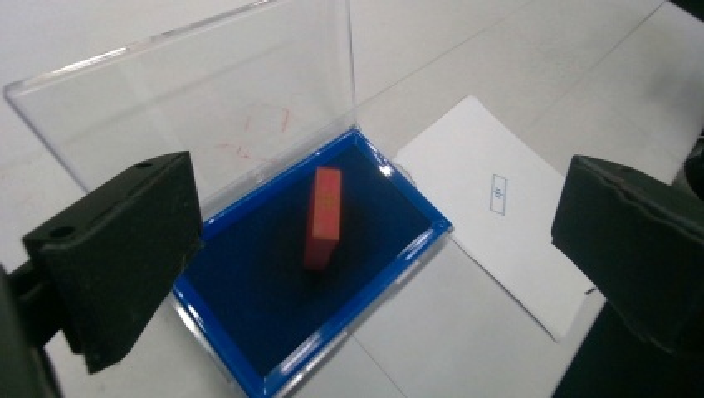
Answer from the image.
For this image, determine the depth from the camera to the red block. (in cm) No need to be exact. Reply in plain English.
Approximately 15 cm.
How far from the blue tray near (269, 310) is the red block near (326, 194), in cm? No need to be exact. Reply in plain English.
About 6 cm apart.
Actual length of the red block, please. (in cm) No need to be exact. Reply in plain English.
Looks like 5 cm.
